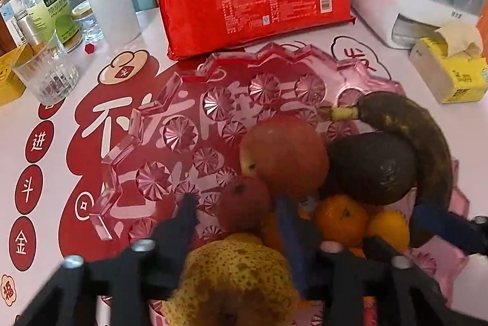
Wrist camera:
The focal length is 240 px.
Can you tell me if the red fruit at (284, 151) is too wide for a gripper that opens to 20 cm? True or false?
false
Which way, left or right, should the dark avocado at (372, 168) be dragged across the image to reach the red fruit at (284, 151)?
left
